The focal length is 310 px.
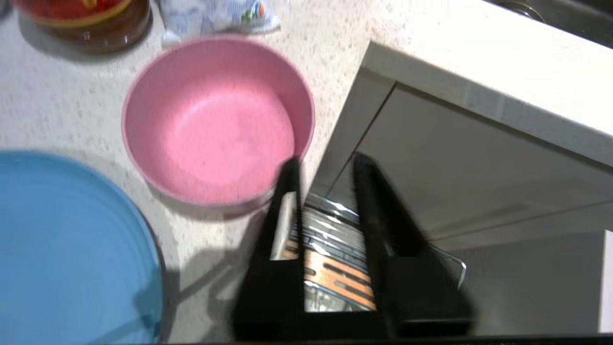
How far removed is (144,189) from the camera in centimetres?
23.4

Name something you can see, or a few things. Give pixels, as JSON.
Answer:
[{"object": "round pink bowl", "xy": [218, 120]}, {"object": "shallow light-blue oval plate", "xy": [67, 249]}]

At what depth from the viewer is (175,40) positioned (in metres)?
0.268
